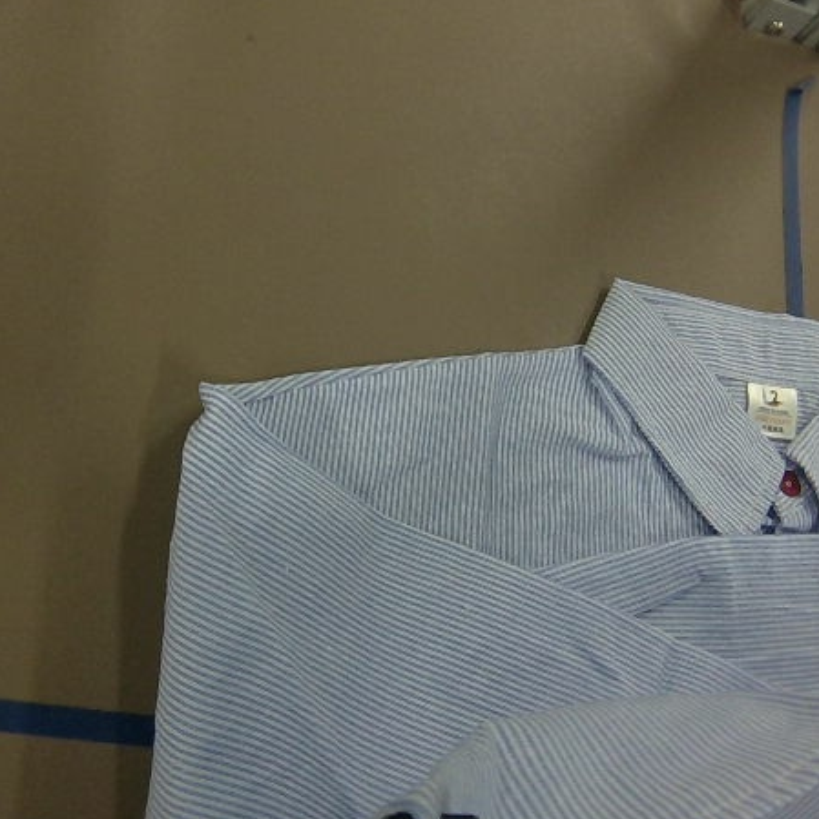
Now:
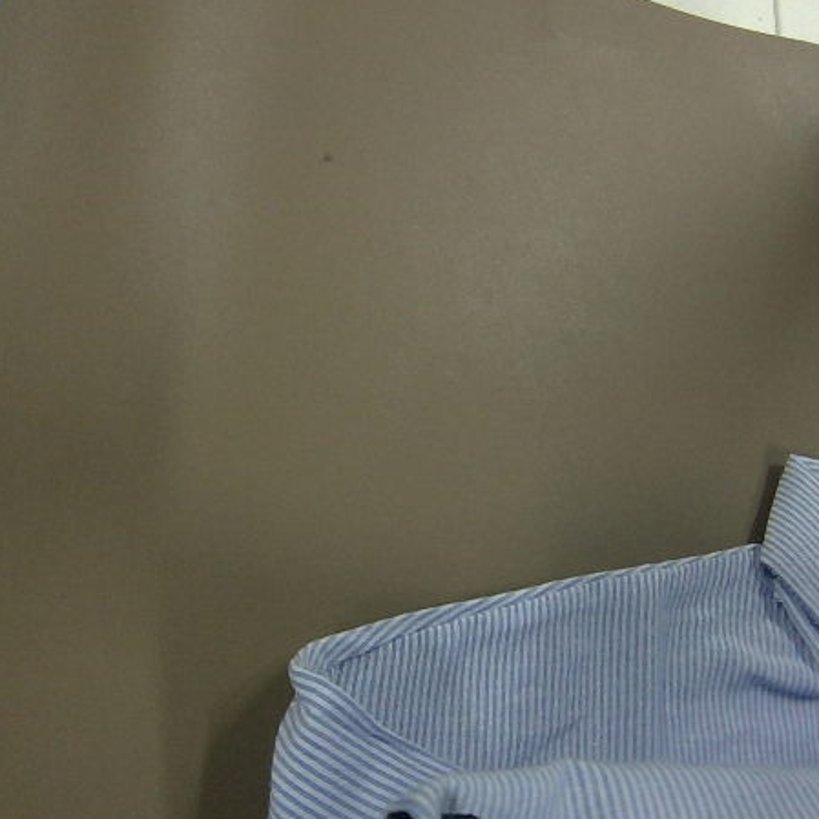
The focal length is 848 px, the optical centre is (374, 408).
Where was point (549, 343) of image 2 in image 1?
[424, 187]
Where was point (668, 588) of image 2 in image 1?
[505, 370]
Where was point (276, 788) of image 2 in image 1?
[187, 459]
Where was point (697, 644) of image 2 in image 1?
[526, 413]
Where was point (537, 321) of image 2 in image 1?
[415, 170]
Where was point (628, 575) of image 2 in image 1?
[473, 359]
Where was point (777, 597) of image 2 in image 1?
[595, 383]
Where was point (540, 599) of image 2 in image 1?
[402, 371]
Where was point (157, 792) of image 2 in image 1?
[105, 481]
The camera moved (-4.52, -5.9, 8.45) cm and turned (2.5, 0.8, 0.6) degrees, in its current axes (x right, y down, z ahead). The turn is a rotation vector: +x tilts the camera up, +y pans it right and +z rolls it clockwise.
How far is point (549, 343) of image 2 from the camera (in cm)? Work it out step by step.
Match in image 1: (424, 187)
Lens distortion: small
With the camera's turn undone = (424, 187) rotated by (-2.5, -0.8, -0.6) degrees = (410, 226)
Disparity in x = 410 − 549 = -139 px
Pixels from centre = 410 − 374 = 36 px
Depth = (focal length × move right − pixels from centre × move ahead) / disparity = (848 × (-4.52) − 36 × 8.45) / (-139) = (-3832.96 − 304.2) / (-139) = -4137.16 / (-139) = 29.8 cm
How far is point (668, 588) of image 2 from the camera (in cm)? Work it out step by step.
Match in image 1: (505, 370)
Lens distortion: small
With the camera's turn undone = (505, 370) rotated by (-2.5, -0.8, -0.6) degrees = (493, 406)
Disparity in y = 406 − 588 = -182 px
Pixels from centre = 406 − 408 = -2 px
Depth = (focal length × move down − pixels from centre × move ahead) / disparity = (848 × (-5.9) − (-2) × 8.45) / (-182) = (-5003.2 − (-16.9)) / (-182) = -4986.3 / (-182) = 27.4 cm
